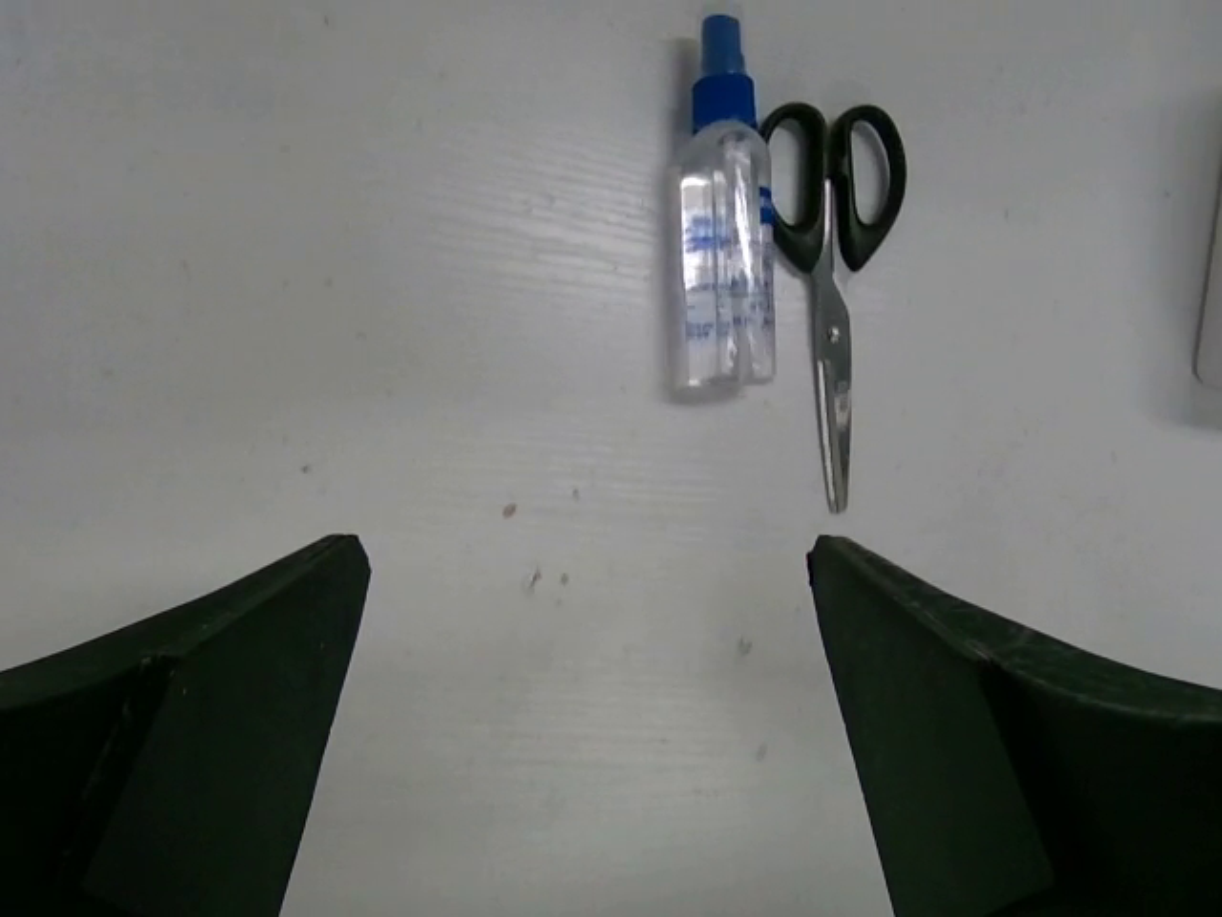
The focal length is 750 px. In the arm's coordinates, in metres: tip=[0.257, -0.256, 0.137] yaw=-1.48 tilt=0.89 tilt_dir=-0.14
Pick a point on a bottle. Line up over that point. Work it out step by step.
Bottle: at (722, 167)
Where the gripper would land: (510, 503)
Error right in the image ≈ 0.071 m
Error up in the image ≈ 0.116 m
Image right, in the arm's axes = (cos(yaw), sin(yaw)) = (cos(-1.48), sin(-1.48)) = (0.091, -0.996)
Image up, in the arm's axes = (-sin(yaw), cos(yaw)) = (0.996, 0.091)
Move = error right × image right + error up × image up = 0.071 × (0.091, -0.996) + 0.116 × (0.996, 0.091) = (0.122, -0.060) m
Goal = tip + move = (0.257, -0.256) + (0.122, -0.060) = (0.379, -0.316) m
Length of the move = √(0.122² + (-0.060)²) = 0.136 m
Lined up already (within 0.02 m)? 0.136 ≥ 0.02, so no
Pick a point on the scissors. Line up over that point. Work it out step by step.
Scissors: at (829, 214)
Where the gripper would land: (510, 503)
Error right in the image ≈ 0.122 m
Error up in the image ≈ 0.108 m
Image right, in the arm's axes = (cos(yaw), sin(yaw)) = (cos(-1.48), sin(-1.48)) = (0.091, -0.996)
Image up, in the arm's axes = (-sin(yaw), cos(yaw)) = (0.996, 0.091)
Move = error right × image right + error up × image up = 0.122 × (0.091, -0.996) + 0.108 × (0.996, 0.091) = (0.119, -0.112) m
Goal = tip + move = (0.257, -0.256) + (0.119, -0.112) = (0.376, -0.368) m
Length of the move = √(0.119² + (-0.112)²) = 0.163 m
Lined up already (within 0.02 m)? 0.163 ≥ 0.02, so no
